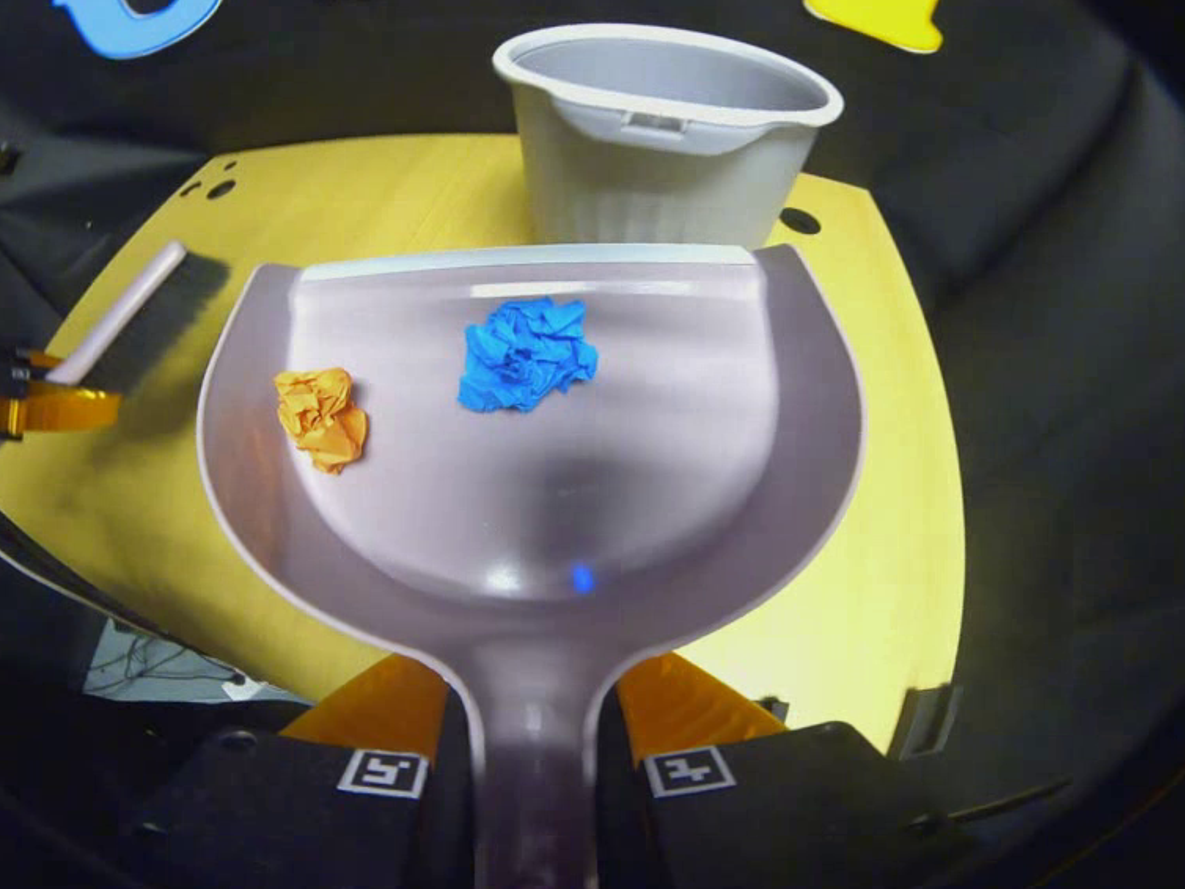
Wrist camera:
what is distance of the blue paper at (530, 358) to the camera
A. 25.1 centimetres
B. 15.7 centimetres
B.

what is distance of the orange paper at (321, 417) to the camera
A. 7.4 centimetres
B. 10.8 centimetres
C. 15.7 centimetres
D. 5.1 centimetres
C.

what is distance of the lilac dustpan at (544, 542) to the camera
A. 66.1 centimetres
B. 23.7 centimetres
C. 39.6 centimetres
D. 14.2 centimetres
D.

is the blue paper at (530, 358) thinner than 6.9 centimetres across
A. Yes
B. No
A.

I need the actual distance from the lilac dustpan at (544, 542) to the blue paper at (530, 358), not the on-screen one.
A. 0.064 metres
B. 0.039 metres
A.

